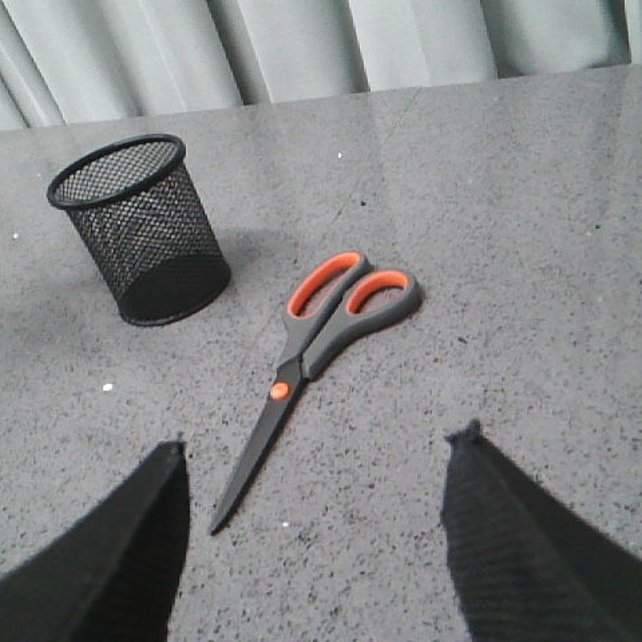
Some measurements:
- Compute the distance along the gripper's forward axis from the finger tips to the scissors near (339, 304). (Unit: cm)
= 27.1
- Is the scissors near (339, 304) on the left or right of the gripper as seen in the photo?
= right
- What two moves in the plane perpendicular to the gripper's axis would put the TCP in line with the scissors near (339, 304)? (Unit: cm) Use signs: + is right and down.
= [1.3, 6.6]
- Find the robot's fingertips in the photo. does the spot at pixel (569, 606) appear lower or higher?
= lower
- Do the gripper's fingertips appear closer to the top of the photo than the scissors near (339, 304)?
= no
